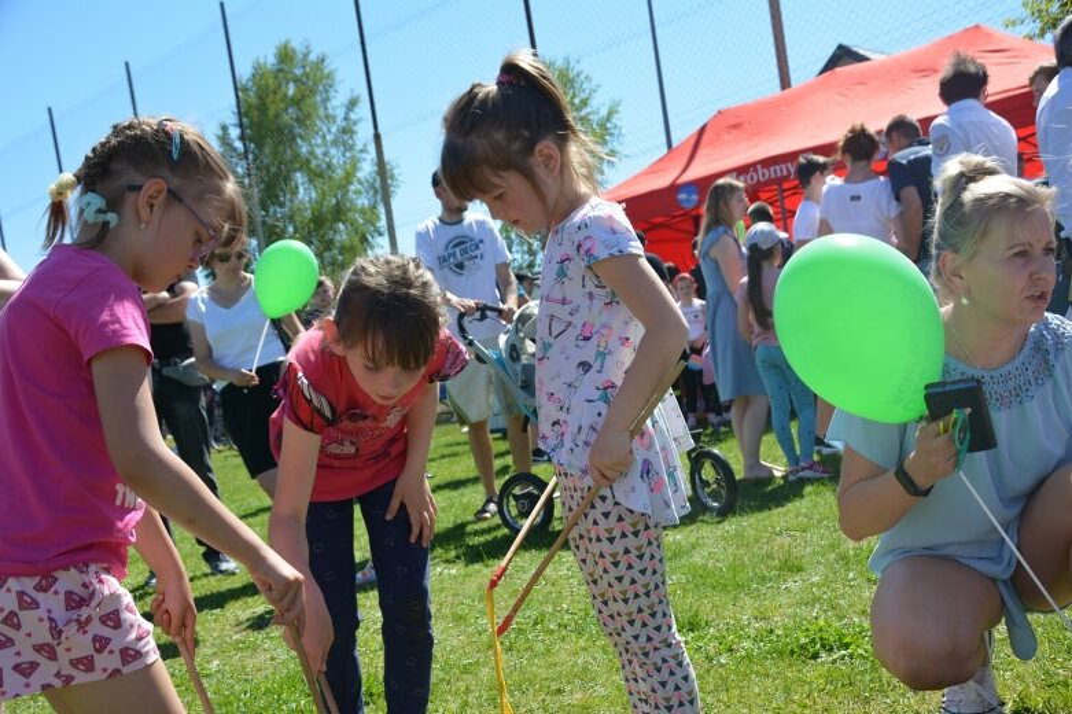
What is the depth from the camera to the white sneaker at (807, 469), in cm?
630.1
